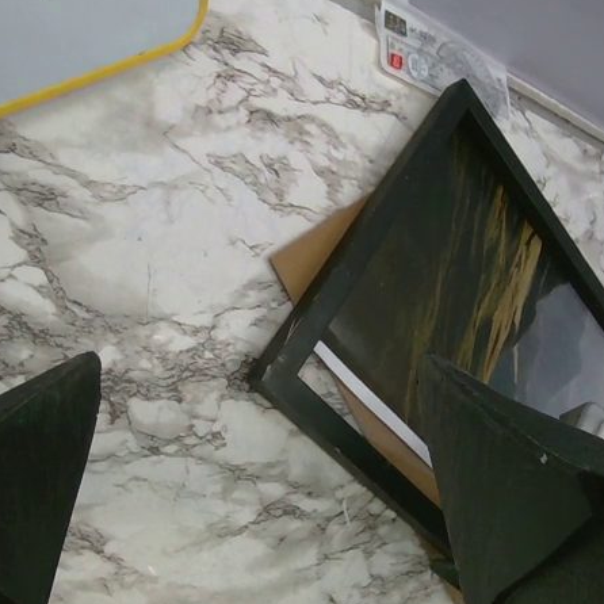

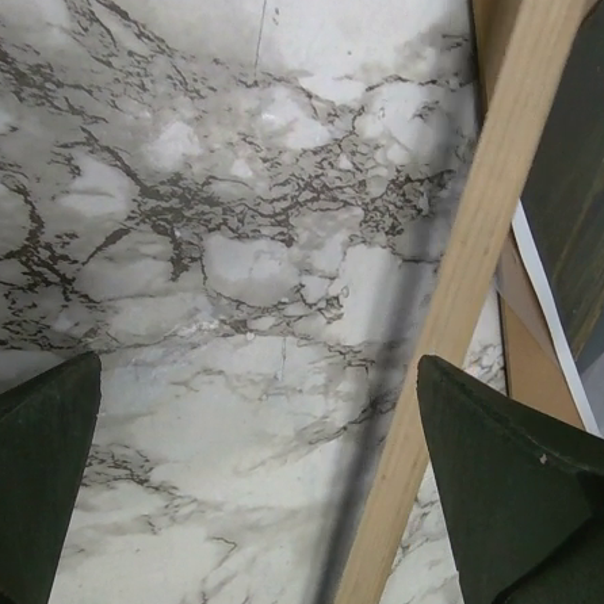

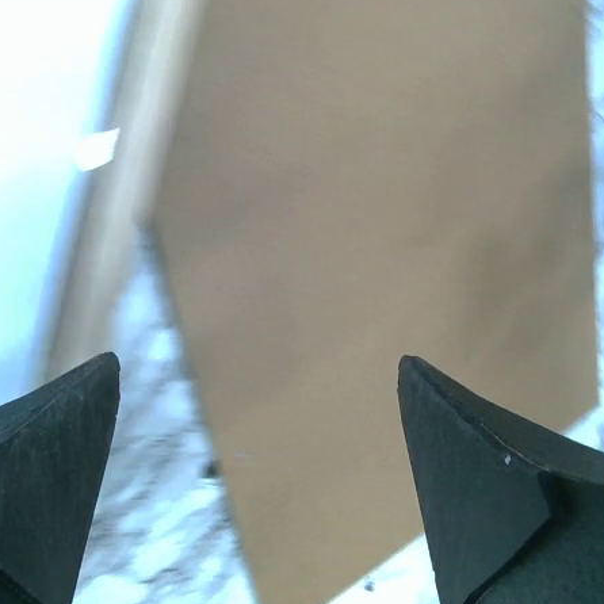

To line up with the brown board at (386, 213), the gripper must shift right.
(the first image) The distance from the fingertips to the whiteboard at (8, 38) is 210mm.
